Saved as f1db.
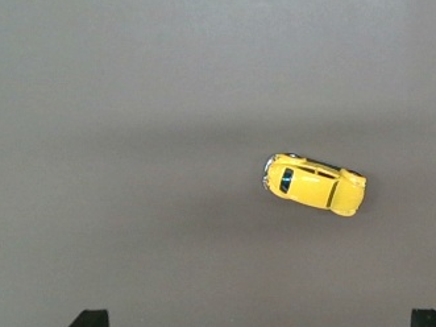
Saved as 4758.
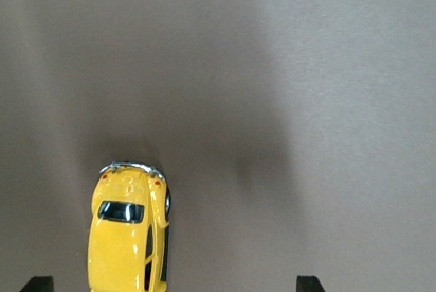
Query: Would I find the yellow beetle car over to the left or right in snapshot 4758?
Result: left
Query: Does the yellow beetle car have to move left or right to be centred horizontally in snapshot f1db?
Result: left
